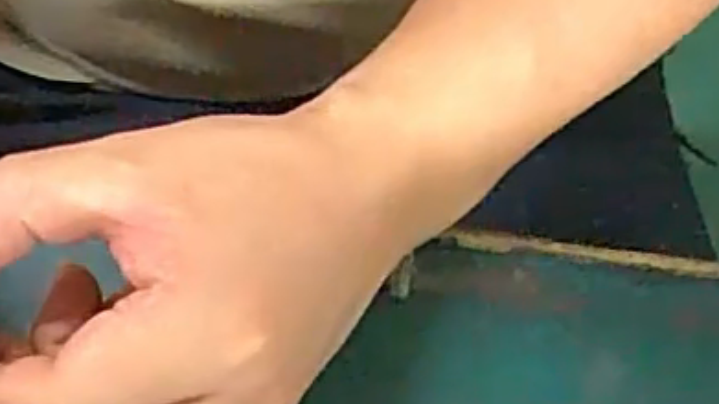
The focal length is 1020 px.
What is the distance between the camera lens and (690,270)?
324 millimetres

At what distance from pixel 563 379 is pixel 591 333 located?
0.70 inches

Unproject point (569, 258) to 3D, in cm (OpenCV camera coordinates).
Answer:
(6.6, 1.8, 32.6)

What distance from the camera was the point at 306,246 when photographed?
0.25m

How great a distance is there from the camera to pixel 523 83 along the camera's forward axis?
0.29 meters

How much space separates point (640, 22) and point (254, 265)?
0.15m

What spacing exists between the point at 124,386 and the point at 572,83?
0.530 feet

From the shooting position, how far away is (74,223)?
248mm

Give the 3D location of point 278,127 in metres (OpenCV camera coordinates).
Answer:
(-0.022, -0.020, 0.276)

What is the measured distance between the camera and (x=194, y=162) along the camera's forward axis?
259 mm

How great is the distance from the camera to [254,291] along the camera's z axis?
0.764 feet

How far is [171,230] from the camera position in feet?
0.79

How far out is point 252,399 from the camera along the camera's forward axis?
239mm

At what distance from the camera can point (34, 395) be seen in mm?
233

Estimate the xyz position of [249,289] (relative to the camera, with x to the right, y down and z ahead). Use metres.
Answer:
(-0.025, 0.020, 0.233)
